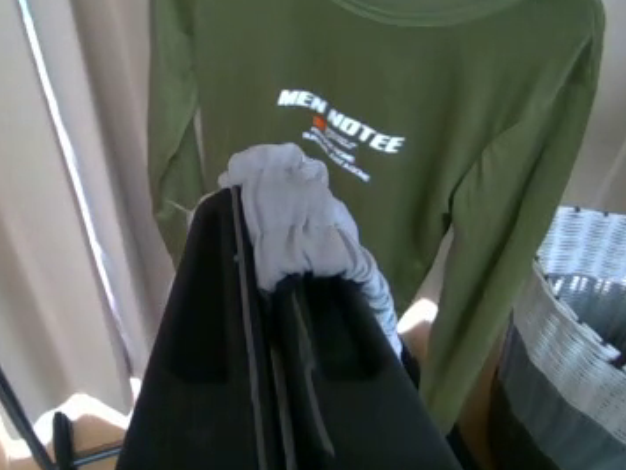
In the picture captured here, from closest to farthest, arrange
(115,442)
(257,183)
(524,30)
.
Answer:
1. (257,183)
2. (524,30)
3. (115,442)

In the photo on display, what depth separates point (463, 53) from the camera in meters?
0.555

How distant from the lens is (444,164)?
0.628 m

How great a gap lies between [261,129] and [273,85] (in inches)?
2.57

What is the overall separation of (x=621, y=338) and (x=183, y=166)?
36.75 inches

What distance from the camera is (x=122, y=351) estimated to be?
107.7 cm

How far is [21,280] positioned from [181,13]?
0.571 meters

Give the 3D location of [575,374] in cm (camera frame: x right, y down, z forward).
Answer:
(37.1, 20.1, 92.0)

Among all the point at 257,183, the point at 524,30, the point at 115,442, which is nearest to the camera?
the point at 257,183

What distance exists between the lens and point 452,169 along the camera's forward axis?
0.626 m

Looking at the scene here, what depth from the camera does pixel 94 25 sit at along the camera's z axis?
0.663 metres

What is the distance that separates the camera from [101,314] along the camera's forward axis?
0.976 meters

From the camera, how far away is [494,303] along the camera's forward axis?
0.740 meters

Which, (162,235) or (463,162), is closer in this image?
(463,162)

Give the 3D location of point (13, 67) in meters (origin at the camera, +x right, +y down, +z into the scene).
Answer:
(-0.353, -0.198, 0.635)

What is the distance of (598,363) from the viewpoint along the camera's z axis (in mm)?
876

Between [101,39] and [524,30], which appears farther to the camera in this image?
[101,39]

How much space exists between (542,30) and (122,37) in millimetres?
470

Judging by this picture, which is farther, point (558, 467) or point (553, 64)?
point (558, 467)

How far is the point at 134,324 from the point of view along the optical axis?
1023 millimetres

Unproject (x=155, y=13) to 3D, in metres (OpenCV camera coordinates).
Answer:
(-0.180, -0.253, 0.641)

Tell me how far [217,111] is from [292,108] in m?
0.101

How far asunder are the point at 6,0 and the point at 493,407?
1.098 m
